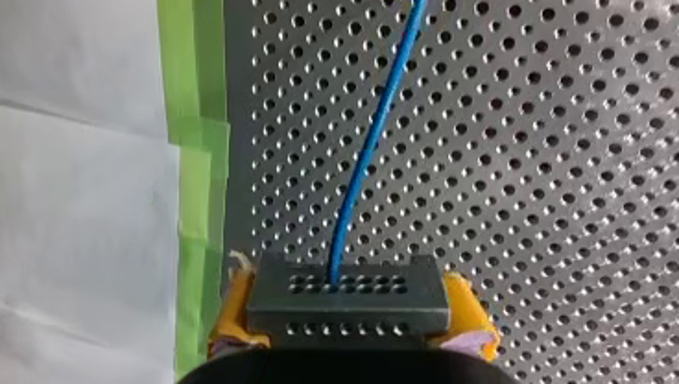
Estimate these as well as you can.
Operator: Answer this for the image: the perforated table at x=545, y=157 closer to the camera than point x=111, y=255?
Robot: Yes.
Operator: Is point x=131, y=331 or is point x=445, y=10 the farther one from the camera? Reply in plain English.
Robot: As for point x=131, y=331 and point x=445, y=10, the farther away is point x=131, y=331.
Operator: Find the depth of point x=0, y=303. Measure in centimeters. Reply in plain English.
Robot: The depth at point x=0, y=303 is 60 cm.
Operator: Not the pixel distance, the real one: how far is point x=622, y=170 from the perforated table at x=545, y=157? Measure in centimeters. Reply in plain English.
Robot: Measured in 3D, the distance from point x=622, y=170 to the perforated table at x=545, y=157 is 5 cm.
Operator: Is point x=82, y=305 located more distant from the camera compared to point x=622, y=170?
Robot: Yes.
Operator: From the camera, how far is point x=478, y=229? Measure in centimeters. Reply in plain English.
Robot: Relative to the camera, point x=478, y=229 sits at a depth of 41 cm.
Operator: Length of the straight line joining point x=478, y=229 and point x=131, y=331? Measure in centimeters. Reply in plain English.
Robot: Measured point to point, point x=478, y=229 and point x=131, y=331 are 35 cm apart.
